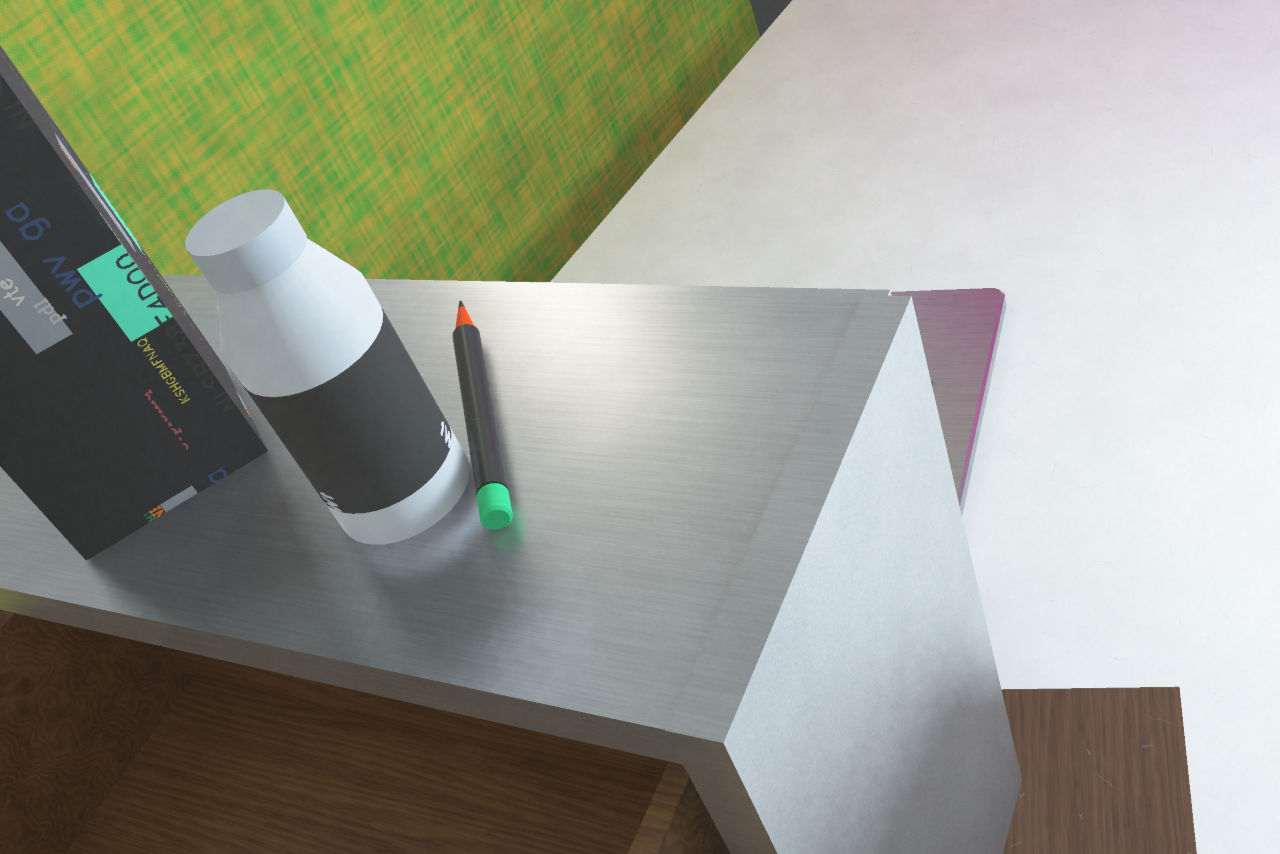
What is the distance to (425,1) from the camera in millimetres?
1061

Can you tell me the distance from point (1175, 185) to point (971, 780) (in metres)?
0.516

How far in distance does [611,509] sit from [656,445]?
0.027 metres

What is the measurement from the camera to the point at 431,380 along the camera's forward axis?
0.471 meters

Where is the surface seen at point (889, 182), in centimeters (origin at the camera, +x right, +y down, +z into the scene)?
(18.8, -18.4, 98.5)

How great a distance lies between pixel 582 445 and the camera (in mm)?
419

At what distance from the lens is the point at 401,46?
1049mm

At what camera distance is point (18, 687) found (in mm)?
523

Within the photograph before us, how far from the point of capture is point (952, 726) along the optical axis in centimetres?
49.8

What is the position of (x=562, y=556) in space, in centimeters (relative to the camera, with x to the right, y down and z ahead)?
(-2.3, 3.8, 38.6)

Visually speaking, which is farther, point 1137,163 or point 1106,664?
point 1137,163

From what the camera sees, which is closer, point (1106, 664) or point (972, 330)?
point (1106, 664)

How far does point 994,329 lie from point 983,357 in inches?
1.04

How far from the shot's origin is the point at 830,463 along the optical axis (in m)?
0.378

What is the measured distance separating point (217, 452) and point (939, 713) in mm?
278

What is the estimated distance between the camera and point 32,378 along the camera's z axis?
1.370 feet

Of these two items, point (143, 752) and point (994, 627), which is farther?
point (994, 627)
